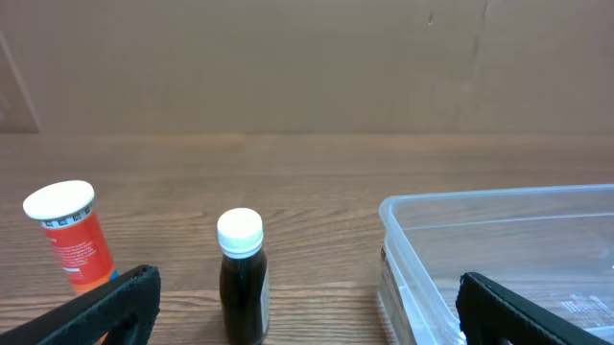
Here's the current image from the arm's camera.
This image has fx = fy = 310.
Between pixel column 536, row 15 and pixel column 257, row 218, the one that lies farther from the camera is pixel column 536, row 15.
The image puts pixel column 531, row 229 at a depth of 29.8 cm.
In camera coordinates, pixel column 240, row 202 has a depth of 41.1 cm.
